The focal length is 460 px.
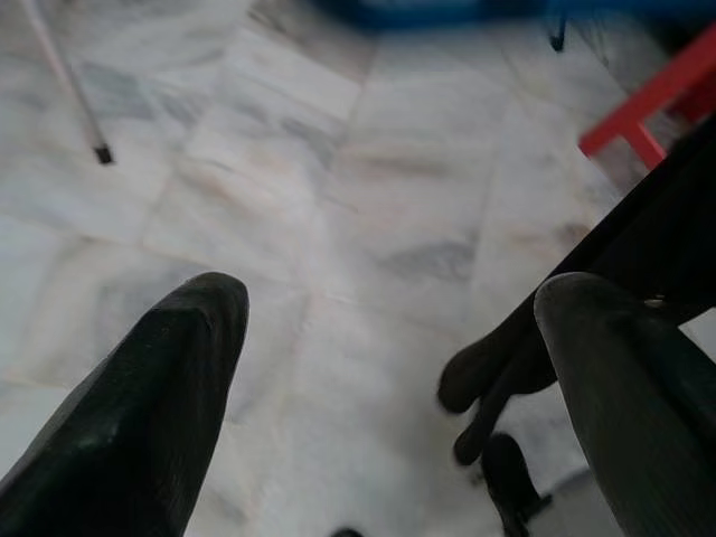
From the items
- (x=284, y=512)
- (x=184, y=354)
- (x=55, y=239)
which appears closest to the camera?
(x=184, y=354)

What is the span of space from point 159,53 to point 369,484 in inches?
35.42

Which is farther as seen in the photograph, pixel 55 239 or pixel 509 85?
pixel 509 85

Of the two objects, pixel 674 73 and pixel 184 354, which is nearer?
pixel 184 354

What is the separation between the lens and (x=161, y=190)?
0.821 metres

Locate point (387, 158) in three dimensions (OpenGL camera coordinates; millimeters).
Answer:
(51, 225, -902)

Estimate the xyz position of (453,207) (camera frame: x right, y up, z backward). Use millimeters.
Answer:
(178, 126, -888)

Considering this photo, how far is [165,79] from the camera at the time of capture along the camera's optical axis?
0.896m

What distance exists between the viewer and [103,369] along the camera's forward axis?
0.212 ft

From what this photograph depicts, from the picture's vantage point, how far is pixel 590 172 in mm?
979

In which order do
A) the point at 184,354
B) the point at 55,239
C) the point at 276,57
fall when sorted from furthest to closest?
the point at 276,57 → the point at 55,239 → the point at 184,354

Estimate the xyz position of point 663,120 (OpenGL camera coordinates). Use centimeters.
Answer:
(70.1, 35.4, -105.4)

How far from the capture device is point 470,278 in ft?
2.766

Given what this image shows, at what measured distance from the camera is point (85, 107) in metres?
0.781

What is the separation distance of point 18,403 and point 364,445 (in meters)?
0.505

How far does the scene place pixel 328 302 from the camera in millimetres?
781

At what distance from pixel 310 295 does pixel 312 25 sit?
0.630m

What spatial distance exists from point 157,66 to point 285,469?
31.25 inches

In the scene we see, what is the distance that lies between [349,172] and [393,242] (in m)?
0.163

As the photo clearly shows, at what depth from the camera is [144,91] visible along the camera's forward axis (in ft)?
2.892

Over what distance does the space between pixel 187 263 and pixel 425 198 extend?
1.481 feet

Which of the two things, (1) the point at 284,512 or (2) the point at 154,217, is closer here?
(1) the point at 284,512

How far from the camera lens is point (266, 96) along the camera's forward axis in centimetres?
91.5
